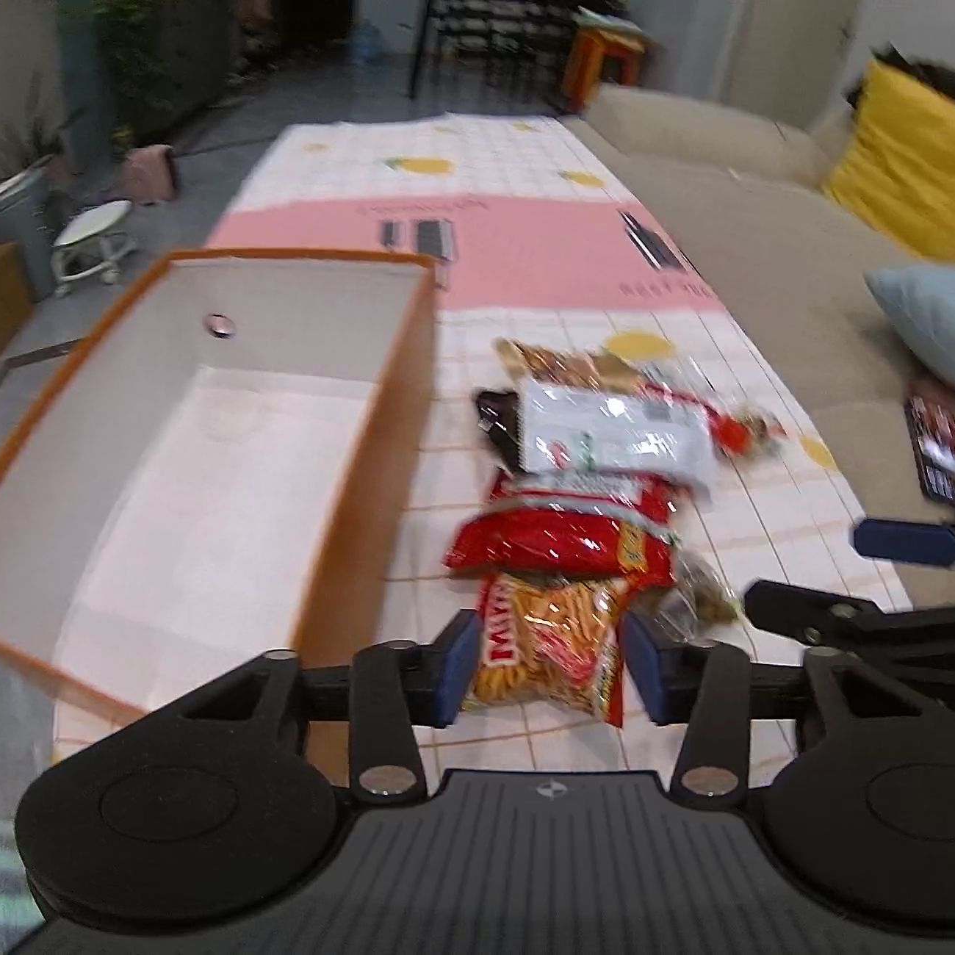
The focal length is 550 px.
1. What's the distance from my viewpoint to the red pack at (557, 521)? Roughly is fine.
12 inches
